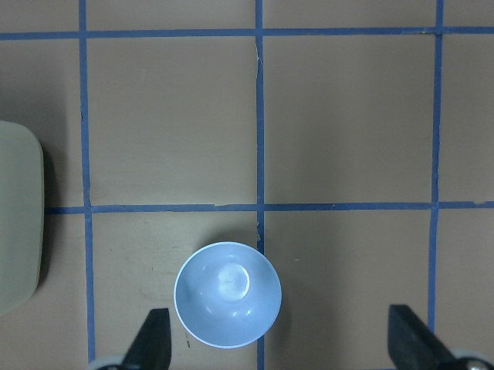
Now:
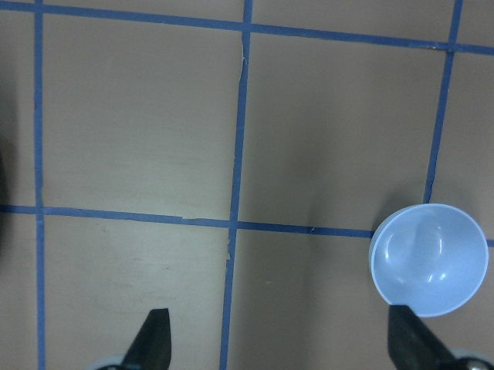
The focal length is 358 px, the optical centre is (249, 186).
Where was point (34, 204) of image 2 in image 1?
[82, 204]
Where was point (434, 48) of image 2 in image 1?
[423, 33]
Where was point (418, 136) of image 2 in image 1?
[420, 113]
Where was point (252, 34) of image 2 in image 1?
[264, 37]
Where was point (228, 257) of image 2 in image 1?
[258, 239]
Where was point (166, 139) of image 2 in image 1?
[195, 135]
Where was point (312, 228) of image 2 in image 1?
[332, 204]
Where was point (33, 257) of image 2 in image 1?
[83, 252]
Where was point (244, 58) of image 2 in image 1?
[259, 59]
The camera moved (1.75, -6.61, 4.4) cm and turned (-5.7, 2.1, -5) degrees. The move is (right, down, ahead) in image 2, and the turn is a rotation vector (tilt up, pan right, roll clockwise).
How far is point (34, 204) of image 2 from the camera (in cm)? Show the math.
In image 1: (82, 204)
Lens distortion: small
Corrected for the turn = (82, 204) rotated by (5.7, -2.1, 5) degrees = (66, 153)
Parallax in y = 153 − 204 = -51 px
Pixels from centre = 153 − 186 = -33 px
Depth = (focal length × move down − pixels from centre × move ahead) / parallax = (358 × (-6.61) − (-33) × 4.4) / (-51) = (-2366.38 − (-145.2)) / (-51) = -2221.18 / (-51) = 43.6 cm
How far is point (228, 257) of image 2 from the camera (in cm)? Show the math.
In image 1: (258, 239)
Lens distortion: small
Corrected for the turn = (258, 239) rotated by (5.7, -2.1, 5) degrees = (242, 203)
Parallax in y = 203 − 257 = -54 px
Pixels from centre = 203 − 186 = 17 px
Depth = (focal length × move down − pixels from centre × move ahead) / parallax = (358 × (-6.61) − 17 × 4.4) / (-54) = (-2366.38 − 74.8) / (-54) = -2441.18 / (-54) = 45.2 cm
